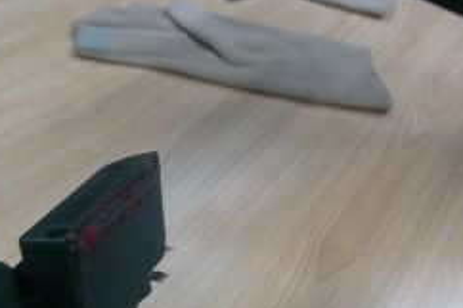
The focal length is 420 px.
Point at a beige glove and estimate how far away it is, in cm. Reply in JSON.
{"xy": [308, 67], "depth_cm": 32.8}
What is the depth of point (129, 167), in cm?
8.3
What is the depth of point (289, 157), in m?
0.272
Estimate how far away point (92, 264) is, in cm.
6.5
